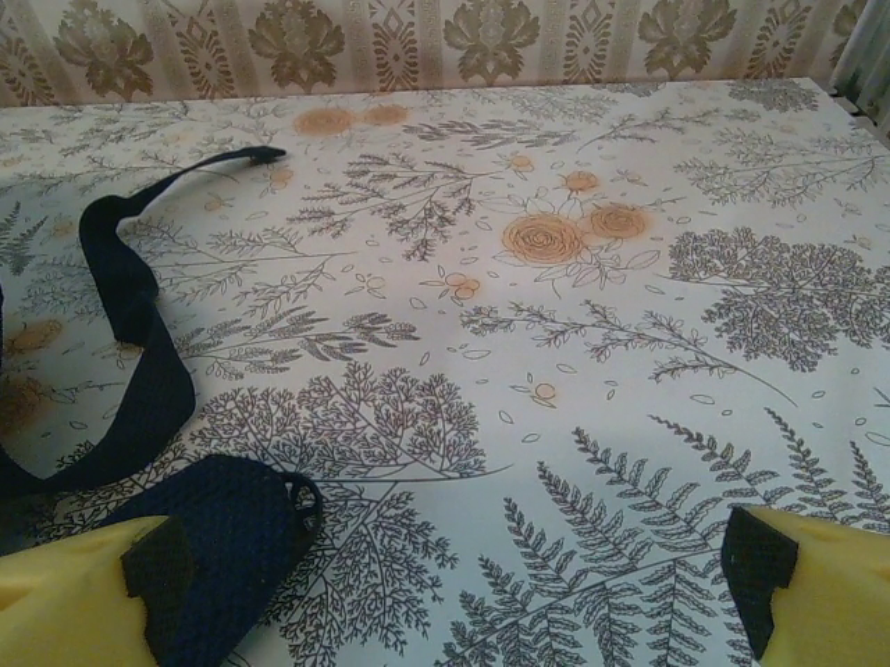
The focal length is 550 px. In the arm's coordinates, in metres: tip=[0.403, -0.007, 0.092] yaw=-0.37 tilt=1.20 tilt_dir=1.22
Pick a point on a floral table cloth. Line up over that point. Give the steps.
Floral table cloth: at (548, 325)
Spot straight below the gripper: (464, 656)
Error right in the image: about 0.040 m
Error up in the image: about 0.124 m
Image right, in the arm's axes = (cos(yaw), sin(yaw)) = (cos(-0.37), sin(-0.37)) = (0.932, -0.362)
Image up, in the arm's axes = (-sin(yaw), cos(yaw)) = (0.362, 0.932)
Move = error right * image right + error up * image up = 0.040 * (0.932, -0.362) + 0.124 * (0.362, 0.932) = (0.082, 0.101) m
Goal = tip + move = (0.403, -0.007) + (0.082, 0.101) = (0.485, 0.094) m
Length of the move = sqrt(0.082^2 + 0.101^2) = 0.130 m
Lined up already (within 0.02 m)? 0.130 >= 0.02, so no
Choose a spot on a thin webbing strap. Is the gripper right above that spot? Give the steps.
Thin webbing strap: at (156, 409)
Spot straight below the gripper: (464, 656)
Error right in the image: about -0.105 m
Error up in the image: about 0.074 m
Image right, in the arm's axes = (cos(yaw), sin(yaw)) = (cos(-0.37), sin(-0.37)) = (0.932, -0.362)
Image up, in the arm's axes = (-sin(yaw), cos(yaw)) = (0.362, 0.932)
Move = error right * image right + error up * image up = -0.105 * (0.932, -0.362) + 0.074 * (0.362, 0.932) = (-0.071, 0.107) m
Goal = tip + move = (0.403, -0.007) + (-0.071, 0.107) = (0.332, 0.100) m
Length of the move = sqrt((-0.071)^2 + 0.107^2) = 0.128 m
Lined up (within 0.02 m)? 0.128 >= 0.02, so no
